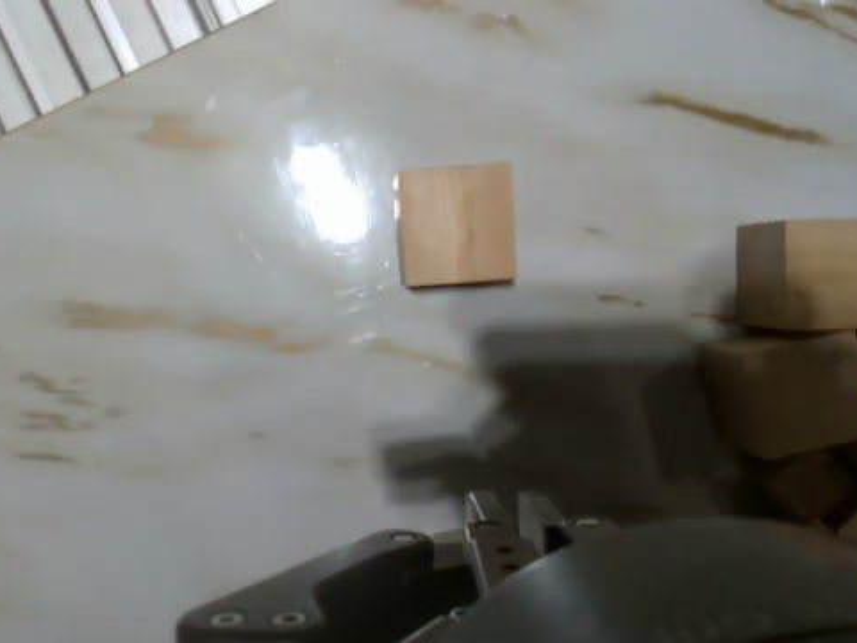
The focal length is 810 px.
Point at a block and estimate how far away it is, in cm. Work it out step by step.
Pixel: (456, 199)
Opposite edges: (398, 228), (514, 222)
Apparent size = √((514 − 398)² + (228 − 222)²) = 116 px
Actual size ≈ 4.9 cm
Depth = focal length × actual size / apparent size = 810 × 4.9 / 116 = 34.2 cm
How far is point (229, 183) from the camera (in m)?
0.39
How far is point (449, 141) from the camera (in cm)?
39.0
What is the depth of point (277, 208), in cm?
39.4
